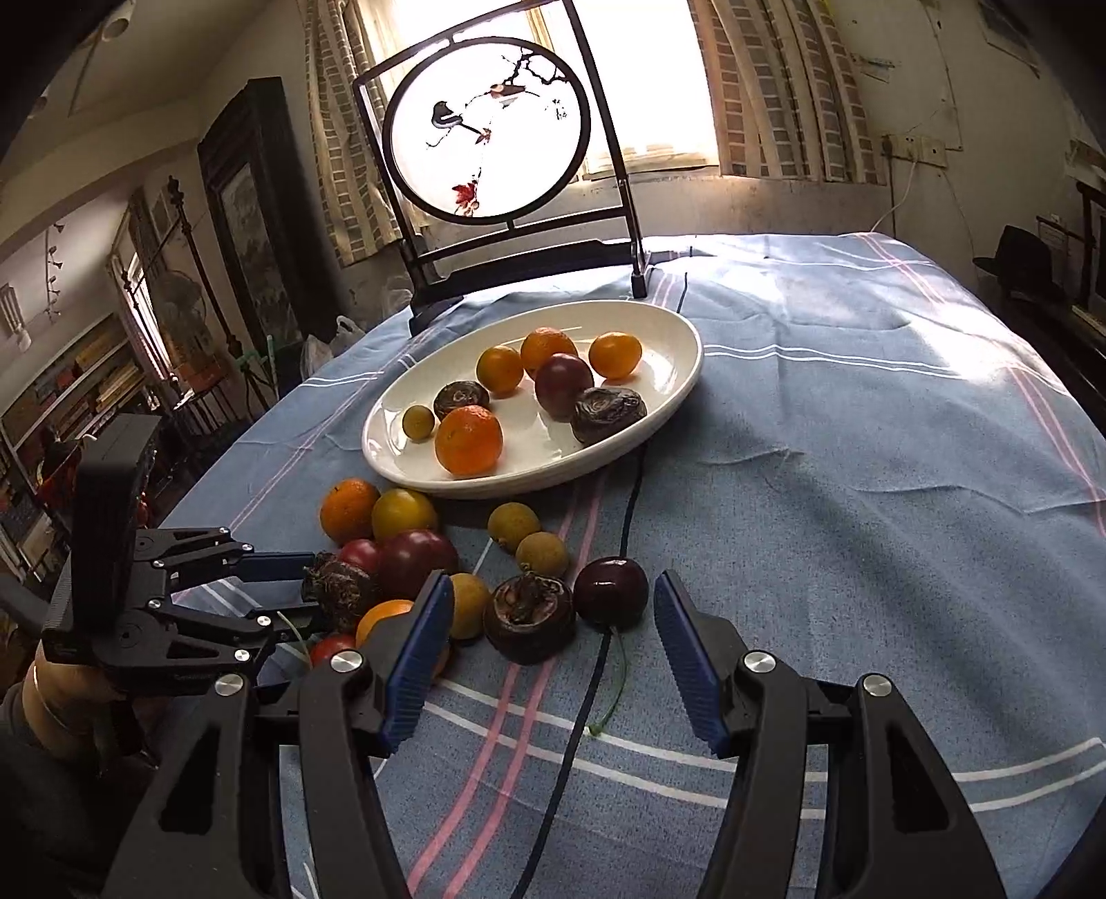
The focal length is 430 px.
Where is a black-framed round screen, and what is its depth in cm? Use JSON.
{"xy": [484, 132], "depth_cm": 44.4}
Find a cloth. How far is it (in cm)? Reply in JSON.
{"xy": [865, 450], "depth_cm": 19.3}
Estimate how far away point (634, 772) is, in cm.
11.3
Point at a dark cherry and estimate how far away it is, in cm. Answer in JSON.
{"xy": [612, 593], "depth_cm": 15.5}
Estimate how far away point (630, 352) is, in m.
0.290
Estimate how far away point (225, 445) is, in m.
2.375
